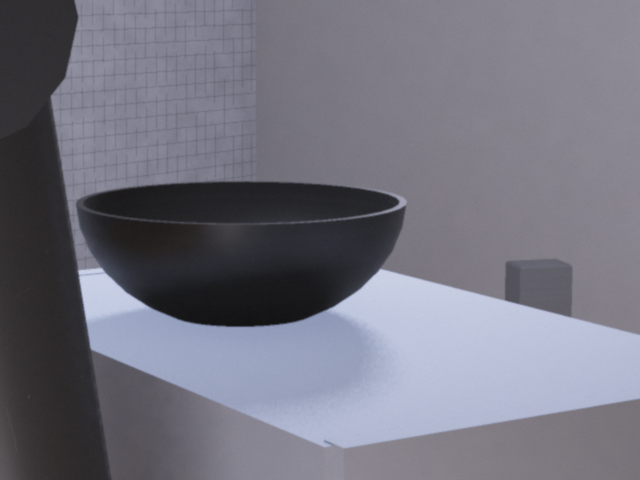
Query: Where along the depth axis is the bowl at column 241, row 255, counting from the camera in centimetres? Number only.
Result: 70.8
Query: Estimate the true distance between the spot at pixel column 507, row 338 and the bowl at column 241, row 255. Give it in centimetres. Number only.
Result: 11.3
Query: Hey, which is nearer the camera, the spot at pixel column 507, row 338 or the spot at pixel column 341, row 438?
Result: spot at pixel column 341, row 438
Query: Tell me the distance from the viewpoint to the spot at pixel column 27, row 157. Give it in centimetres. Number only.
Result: 51.0
